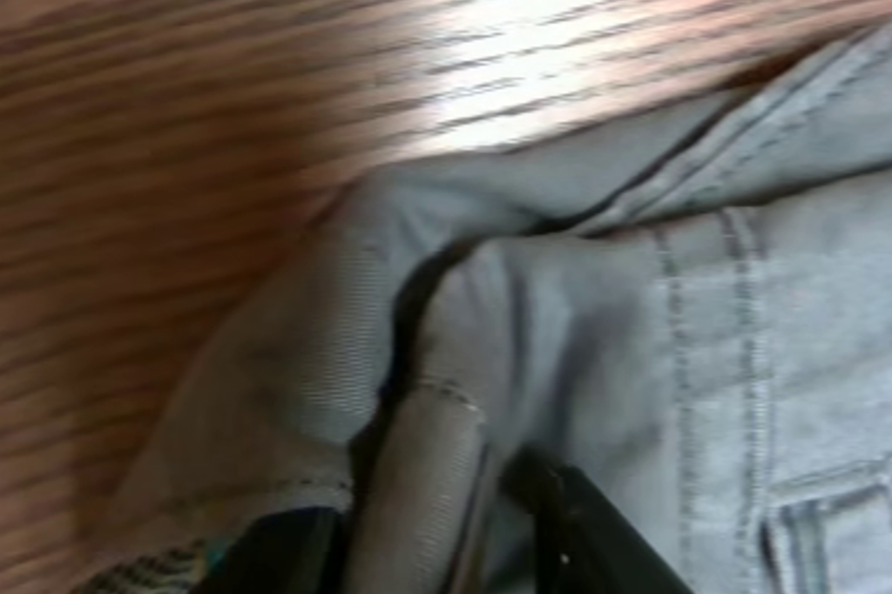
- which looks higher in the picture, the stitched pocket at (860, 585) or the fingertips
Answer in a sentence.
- In the picture, the fingertips appear higher than the stitched pocket at (860, 585).
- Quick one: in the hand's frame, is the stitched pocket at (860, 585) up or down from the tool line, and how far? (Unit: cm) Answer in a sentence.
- The TCP, moving up or down in the tool frame to center on the stitched pocket at (860, 585), needs to go 3.1 centimetres down.
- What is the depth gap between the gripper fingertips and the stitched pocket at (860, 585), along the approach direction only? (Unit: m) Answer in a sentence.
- In the pointing direction, the distance still to close between the jaws and the stitched pocket at (860, 585) is 0.011 metres.
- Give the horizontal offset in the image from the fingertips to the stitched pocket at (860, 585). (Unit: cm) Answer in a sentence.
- Compared with the fingertips, the stitched pocket at (860, 585) sits off to the side by 6.5 centimetres right.
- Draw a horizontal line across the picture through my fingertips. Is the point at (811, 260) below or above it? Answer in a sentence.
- In the picture, the point at (811, 260) is above the fingertips.
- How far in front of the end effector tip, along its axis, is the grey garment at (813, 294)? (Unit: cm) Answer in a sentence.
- The along-axis distance from the fingertips to the grey garment at (813, 294) works out to 2.2 centimetres.
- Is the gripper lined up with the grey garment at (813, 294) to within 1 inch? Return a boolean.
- False
